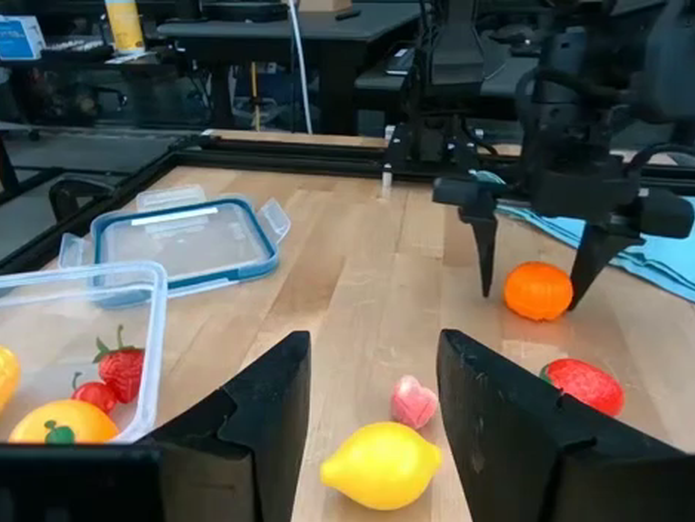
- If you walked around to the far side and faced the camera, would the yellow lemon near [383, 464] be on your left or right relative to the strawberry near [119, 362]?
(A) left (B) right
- (A)
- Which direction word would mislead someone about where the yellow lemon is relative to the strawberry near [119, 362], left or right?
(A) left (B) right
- (A)
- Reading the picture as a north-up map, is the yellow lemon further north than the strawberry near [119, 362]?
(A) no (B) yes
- (A)
